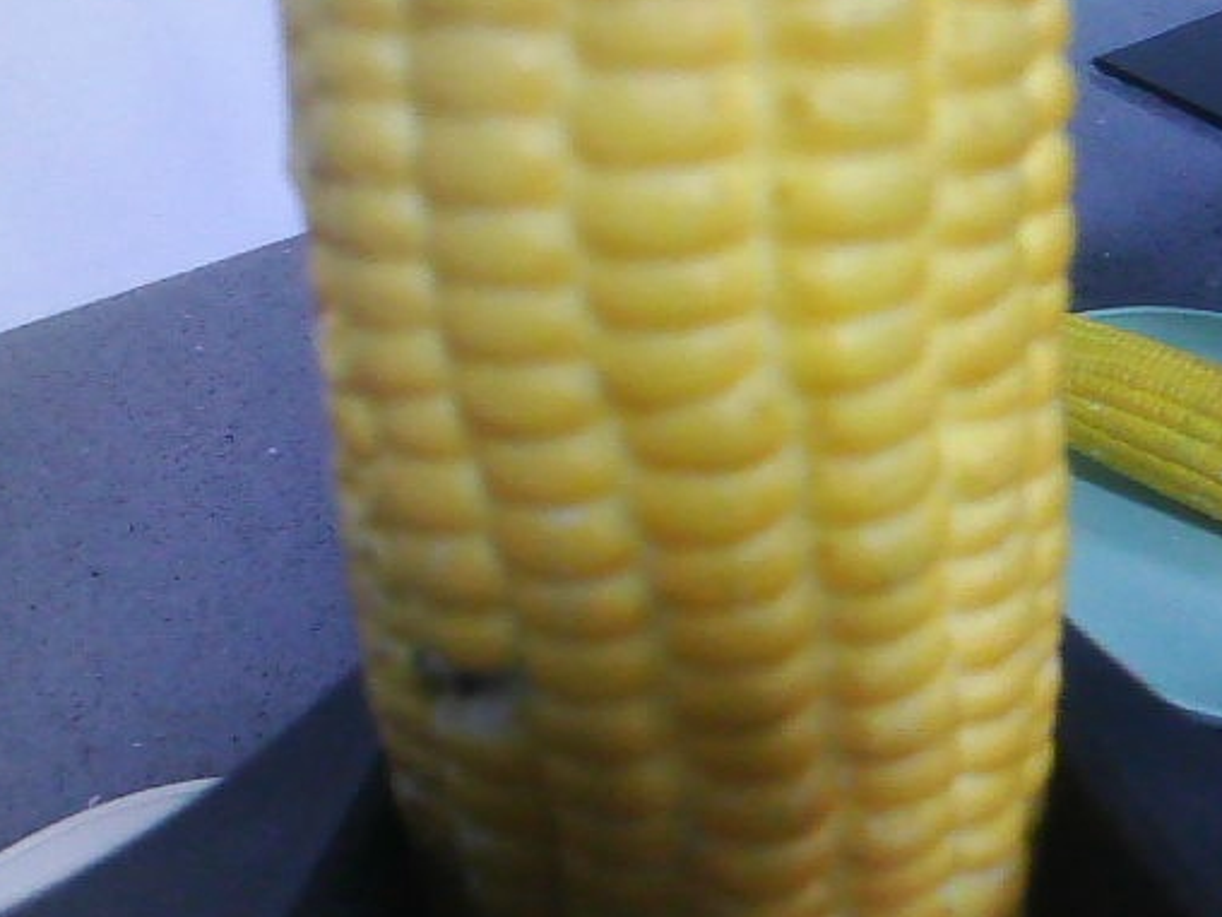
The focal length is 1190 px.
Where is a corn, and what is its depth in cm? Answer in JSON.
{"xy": [681, 99], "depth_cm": 6.1}
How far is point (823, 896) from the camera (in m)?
0.077
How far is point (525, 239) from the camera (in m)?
0.063
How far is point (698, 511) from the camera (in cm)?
6.7
